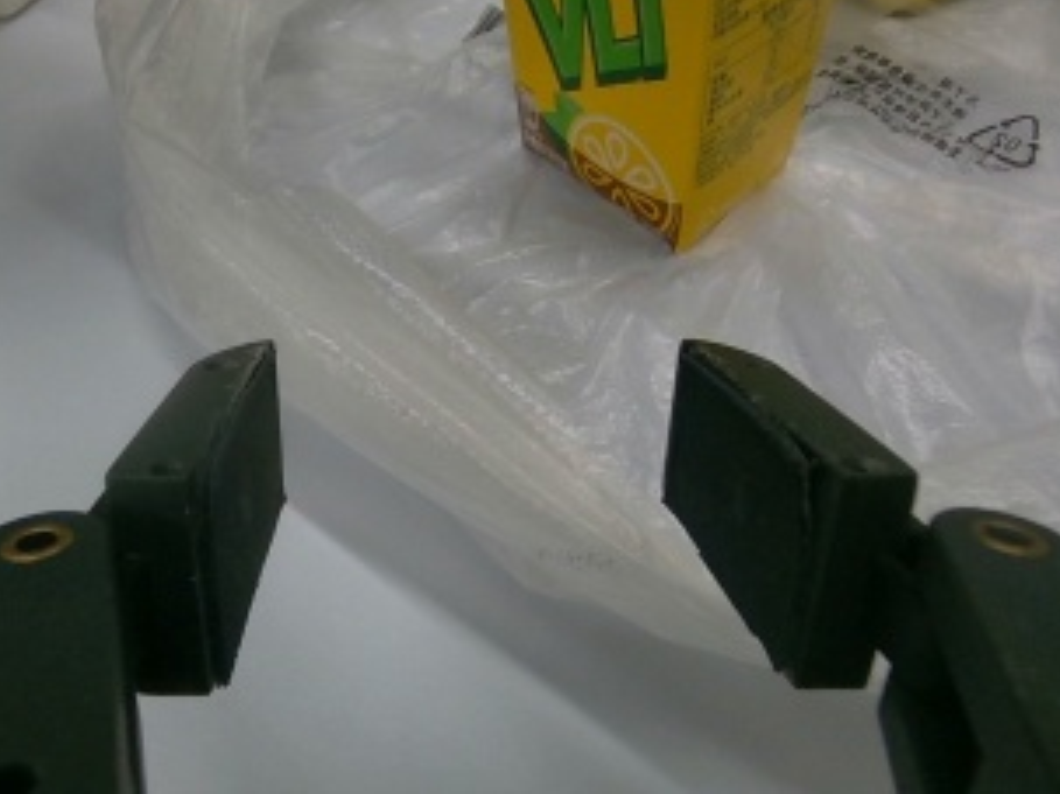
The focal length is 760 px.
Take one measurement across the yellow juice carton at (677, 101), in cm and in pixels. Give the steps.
Physical size ≈ 7.1 cm
Endpoints: (519, 101), (802, 101)
Size in the image = 802 - 519 = 283 px
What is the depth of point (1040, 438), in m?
0.15
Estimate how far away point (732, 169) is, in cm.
18.4
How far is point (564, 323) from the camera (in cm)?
19.4
